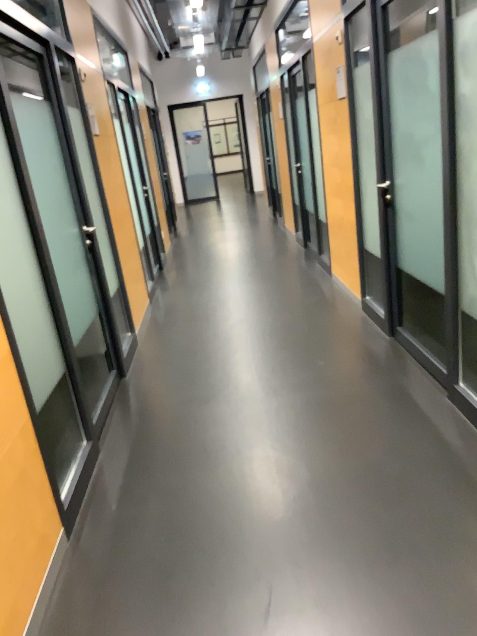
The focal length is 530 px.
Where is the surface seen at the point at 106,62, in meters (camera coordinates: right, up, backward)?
(-1.08, 2.07, -4.43)

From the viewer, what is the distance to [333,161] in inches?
178

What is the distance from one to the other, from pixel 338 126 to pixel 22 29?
264 cm

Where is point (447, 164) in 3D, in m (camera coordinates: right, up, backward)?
(0.92, 0.64, -2.33)

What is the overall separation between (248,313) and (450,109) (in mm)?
2507

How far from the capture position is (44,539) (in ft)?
6.12

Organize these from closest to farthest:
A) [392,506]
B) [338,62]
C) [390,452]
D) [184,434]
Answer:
[392,506] → [390,452] → [184,434] → [338,62]

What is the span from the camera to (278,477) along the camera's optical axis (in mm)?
2318

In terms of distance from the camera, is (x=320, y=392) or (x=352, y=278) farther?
(x=352, y=278)

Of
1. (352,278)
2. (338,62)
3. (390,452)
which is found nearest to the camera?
(390,452)

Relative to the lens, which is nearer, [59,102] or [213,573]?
[213,573]

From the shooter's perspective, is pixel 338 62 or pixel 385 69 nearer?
pixel 385 69

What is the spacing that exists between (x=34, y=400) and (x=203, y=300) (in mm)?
3010

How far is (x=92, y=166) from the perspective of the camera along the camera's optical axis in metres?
3.52

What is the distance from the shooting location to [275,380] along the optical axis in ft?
10.6

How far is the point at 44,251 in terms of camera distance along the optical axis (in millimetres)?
2289

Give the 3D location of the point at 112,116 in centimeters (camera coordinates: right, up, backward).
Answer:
(-97, 150, -412)

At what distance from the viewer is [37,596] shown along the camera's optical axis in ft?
5.72

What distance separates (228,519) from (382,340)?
6.28 ft

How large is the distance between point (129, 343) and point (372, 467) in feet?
7.69

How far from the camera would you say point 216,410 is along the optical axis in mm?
2980

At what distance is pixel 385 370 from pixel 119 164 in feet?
8.33

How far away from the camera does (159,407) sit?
3.11m
